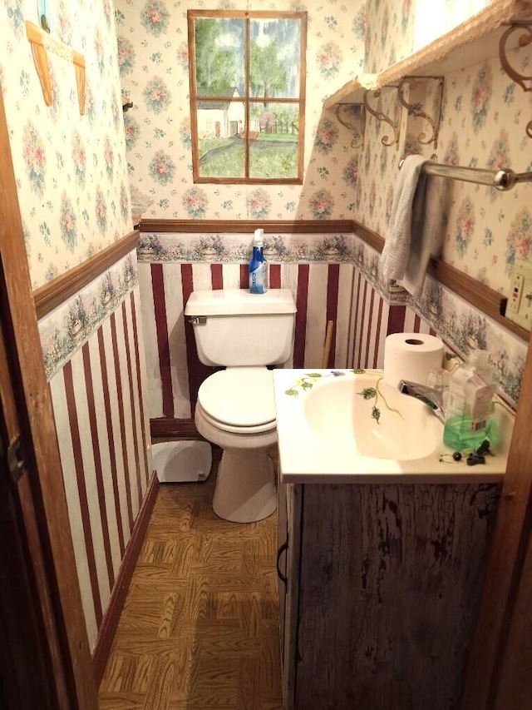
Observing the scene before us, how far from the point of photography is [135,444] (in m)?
2.00

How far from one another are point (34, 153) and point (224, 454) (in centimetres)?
135

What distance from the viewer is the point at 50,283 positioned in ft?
3.87

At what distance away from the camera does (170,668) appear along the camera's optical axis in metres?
1.55

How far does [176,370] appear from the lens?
102 inches

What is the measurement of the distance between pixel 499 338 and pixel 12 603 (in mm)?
1038

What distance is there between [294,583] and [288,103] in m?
1.87

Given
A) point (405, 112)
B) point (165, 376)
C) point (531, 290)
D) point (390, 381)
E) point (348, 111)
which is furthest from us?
point (165, 376)

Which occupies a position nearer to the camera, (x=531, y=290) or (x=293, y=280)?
(x=531, y=290)

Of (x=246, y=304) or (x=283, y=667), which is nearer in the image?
(x=283, y=667)

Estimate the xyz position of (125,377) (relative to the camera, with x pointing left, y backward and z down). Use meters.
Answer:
(0.49, -1.87, 0.08)

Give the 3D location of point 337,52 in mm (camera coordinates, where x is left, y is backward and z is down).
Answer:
(-288, -2135, -1210)

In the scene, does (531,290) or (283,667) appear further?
(283,667)

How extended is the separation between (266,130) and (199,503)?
5.21 feet

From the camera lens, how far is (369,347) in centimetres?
213

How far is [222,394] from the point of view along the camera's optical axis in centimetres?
204

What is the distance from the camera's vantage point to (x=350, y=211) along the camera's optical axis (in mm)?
2359

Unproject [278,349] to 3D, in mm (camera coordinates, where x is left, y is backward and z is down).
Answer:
(-56, -2318, -25)

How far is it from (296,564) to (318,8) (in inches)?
80.7

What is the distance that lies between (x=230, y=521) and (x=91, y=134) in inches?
58.3

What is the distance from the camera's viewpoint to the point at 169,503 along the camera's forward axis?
7.41 feet

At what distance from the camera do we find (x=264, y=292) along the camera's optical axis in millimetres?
2385

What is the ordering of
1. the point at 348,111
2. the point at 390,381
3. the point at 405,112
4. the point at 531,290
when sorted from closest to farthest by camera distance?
1. the point at 531,290
2. the point at 390,381
3. the point at 405,112
4. the point at 348,111
